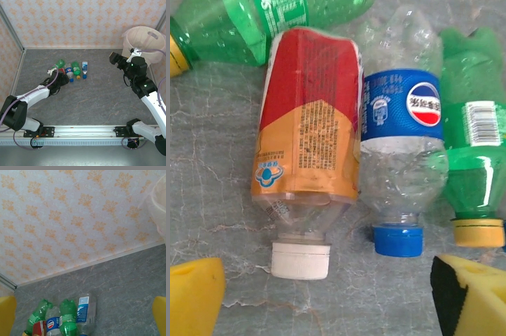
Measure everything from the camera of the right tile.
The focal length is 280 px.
From the camera, how far is the blue cap at (399, 241) in cm? Tell me briefly.
=> 16.3 centimeters.
find the forward offset of the yellow cap at (479, 233) from the fingertips along the tool axis
(in cm) Tell me briefly.
=> 7.1 centimeters or so.
Should the jaws be shifted right to match up with the blue cap at (399, 241)?
=> yes
Left of the end effector or right of it, where's the yellow cap at (479, 233)? Tell me briefly.
=> I'm going with right.
